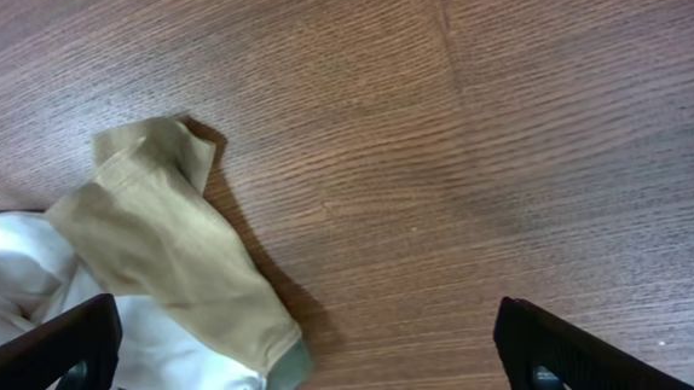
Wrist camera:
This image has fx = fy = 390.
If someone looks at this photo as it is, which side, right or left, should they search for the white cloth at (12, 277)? left
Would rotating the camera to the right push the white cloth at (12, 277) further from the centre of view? yes
